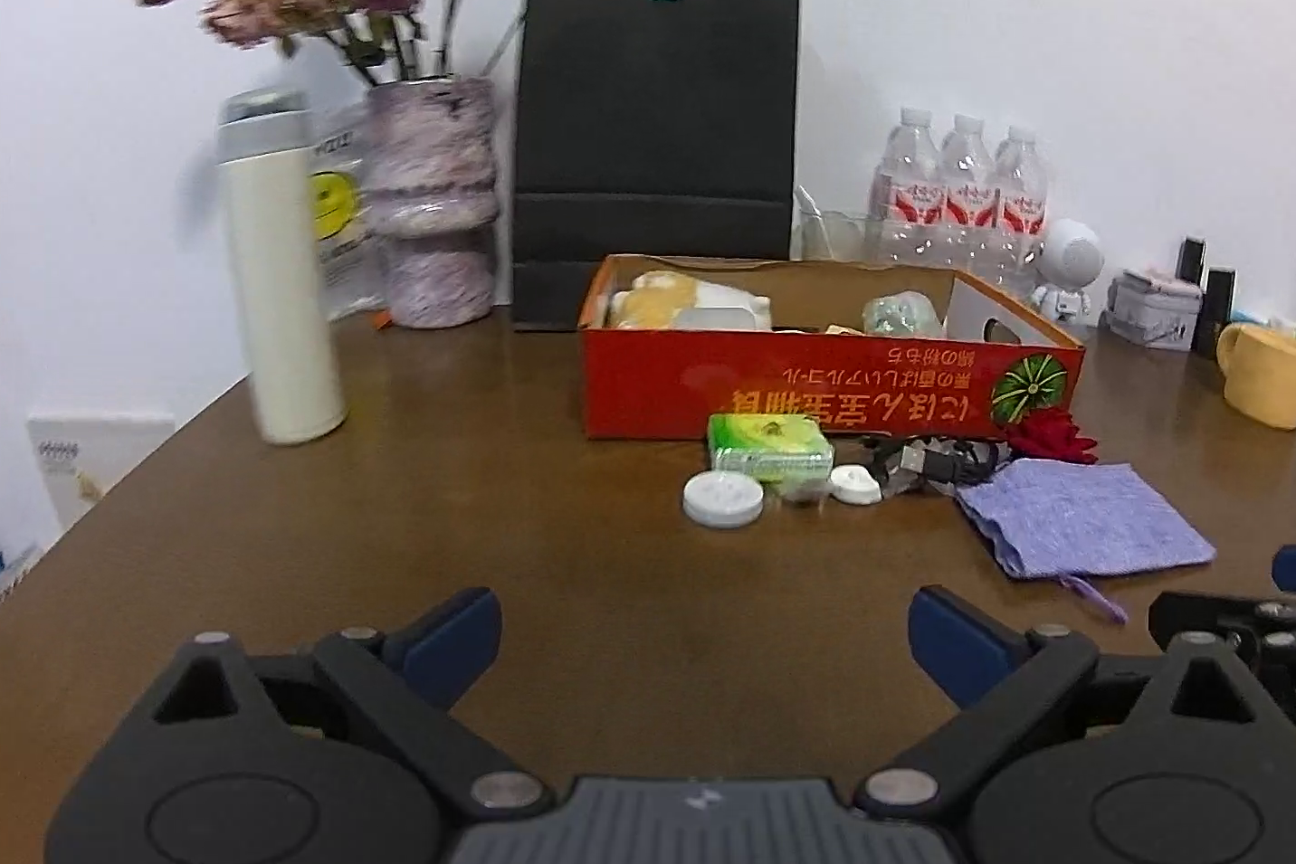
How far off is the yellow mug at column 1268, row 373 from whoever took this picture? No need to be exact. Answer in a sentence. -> Measured from the camera, the yellow mug at column 1268, row 373 is 47 cm away.
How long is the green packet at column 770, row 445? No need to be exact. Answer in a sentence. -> At full length, the green packet at column 770, row 445 measures close to 7 cm.
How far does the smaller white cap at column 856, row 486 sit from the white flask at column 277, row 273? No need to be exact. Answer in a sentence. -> The 3D distance between the white flask at column 277, row 273 and the smaller white cap at column 856, row 486 comes to 37 cm.
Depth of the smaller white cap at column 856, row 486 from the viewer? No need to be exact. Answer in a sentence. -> Looking through the camera, the smaller white cap at column 856, row 486 is about 36 cm away.
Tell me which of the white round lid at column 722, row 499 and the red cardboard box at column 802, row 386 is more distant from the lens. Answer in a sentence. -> From the camera's viewpoint, the farther of the white round lid at column 722, row 499 and the red cardboard box at column 802, row 386 is the red cardboard box.
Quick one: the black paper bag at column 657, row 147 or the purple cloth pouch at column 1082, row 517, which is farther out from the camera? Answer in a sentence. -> Of the two, the purple cloth pouch at column 1082, row 517 and the black paper bag at column 657, row 147, the farther is the black paper bag.
